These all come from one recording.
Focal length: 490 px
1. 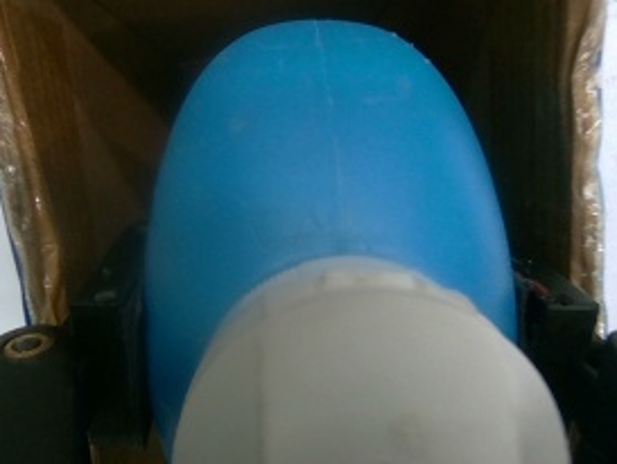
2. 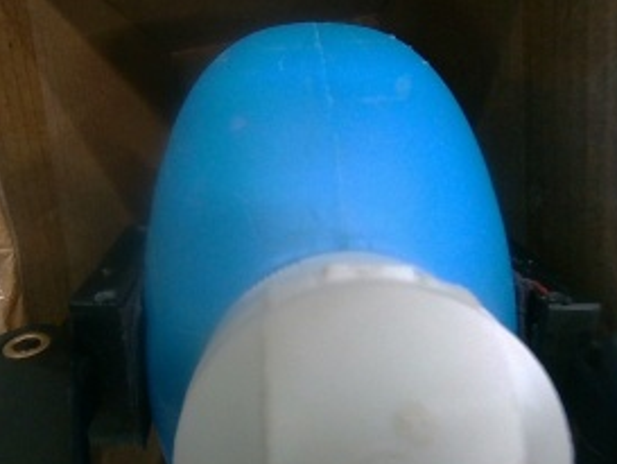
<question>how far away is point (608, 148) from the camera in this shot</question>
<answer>7.5 cm</answer>
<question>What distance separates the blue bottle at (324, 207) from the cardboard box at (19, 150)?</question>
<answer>5.3 cm</answer>
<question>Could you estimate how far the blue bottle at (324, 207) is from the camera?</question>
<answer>6.3 cm</answer>
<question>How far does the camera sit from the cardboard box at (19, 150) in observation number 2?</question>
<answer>7.7 cm</answer>
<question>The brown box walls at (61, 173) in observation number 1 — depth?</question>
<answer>9.2 cm</answer>
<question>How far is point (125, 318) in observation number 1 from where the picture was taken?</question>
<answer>6.8 cm</answer>
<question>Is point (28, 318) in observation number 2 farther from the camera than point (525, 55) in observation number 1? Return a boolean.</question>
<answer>false</answer>
